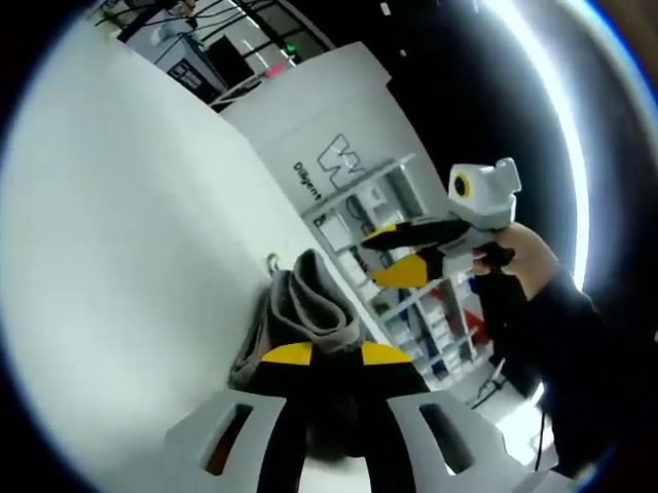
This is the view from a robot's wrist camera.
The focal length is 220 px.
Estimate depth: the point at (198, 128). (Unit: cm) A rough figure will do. 30
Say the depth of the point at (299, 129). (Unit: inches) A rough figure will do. 97
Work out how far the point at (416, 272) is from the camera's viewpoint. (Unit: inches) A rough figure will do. 8
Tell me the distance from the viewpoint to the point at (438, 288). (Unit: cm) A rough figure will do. 333
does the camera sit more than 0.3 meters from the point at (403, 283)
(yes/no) No
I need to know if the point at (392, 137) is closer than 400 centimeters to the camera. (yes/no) Yes
